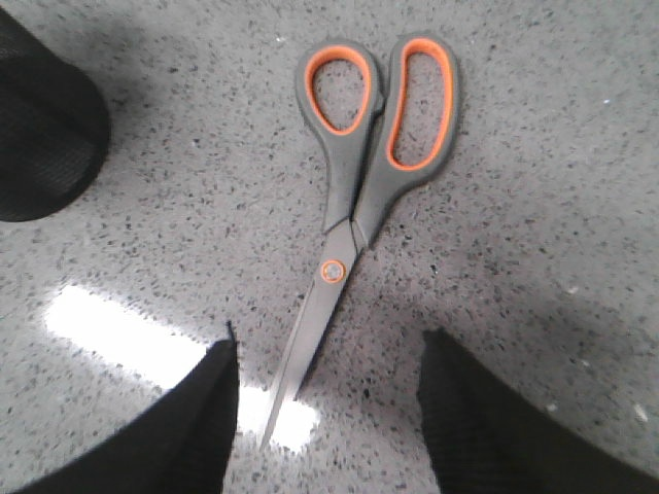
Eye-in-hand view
> Where's the scissors at (x=365, y=185) relative to the claw, left or right?
right
> What forward distance along the tool axis separates the fingertips from the scissors at (x=365, y=185)? [m]
0.124 metres
